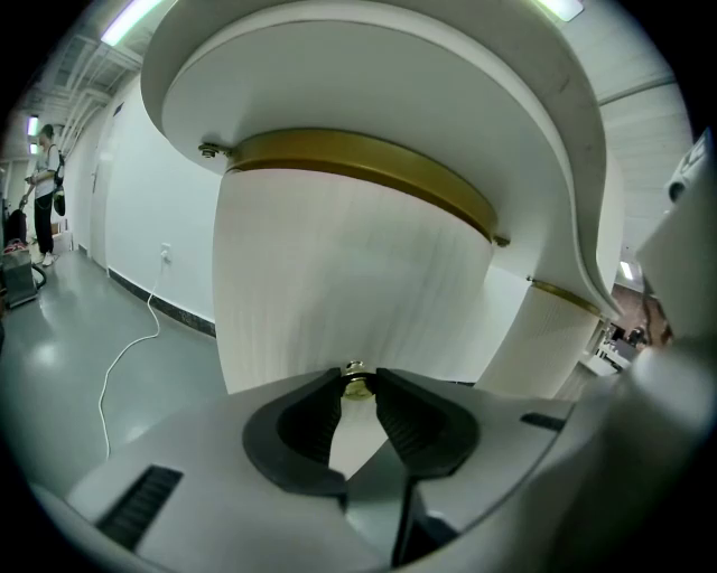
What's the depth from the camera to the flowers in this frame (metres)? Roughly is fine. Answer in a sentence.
I can't tell, because I don't see any flowers.
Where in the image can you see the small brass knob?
<356, 387>
